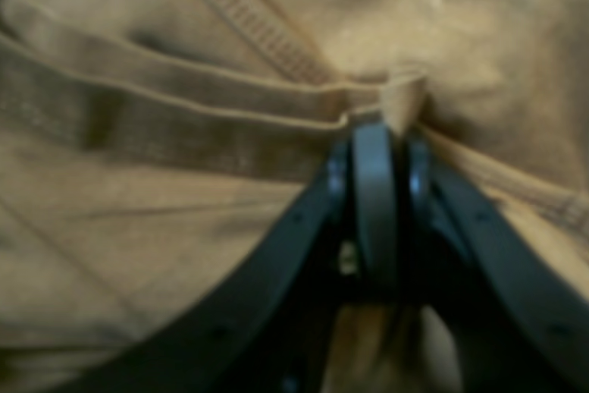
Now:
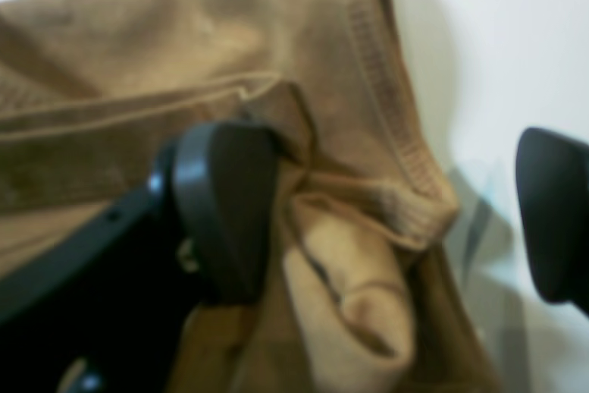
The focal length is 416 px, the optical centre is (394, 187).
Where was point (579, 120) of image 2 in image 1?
out of view
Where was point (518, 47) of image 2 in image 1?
out of view
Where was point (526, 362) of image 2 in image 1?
out of view
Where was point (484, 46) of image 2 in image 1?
out of view
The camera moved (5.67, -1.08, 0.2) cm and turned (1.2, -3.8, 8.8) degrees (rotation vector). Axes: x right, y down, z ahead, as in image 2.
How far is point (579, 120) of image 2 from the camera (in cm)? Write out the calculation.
Same point in image 1: out of view, so can't triangulate
Estimated depth ≈ 12.1 cm
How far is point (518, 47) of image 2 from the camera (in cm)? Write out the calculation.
Same point in image 1: out of view, so can't triangulate
Estimated depth ≈ 11.7 cm
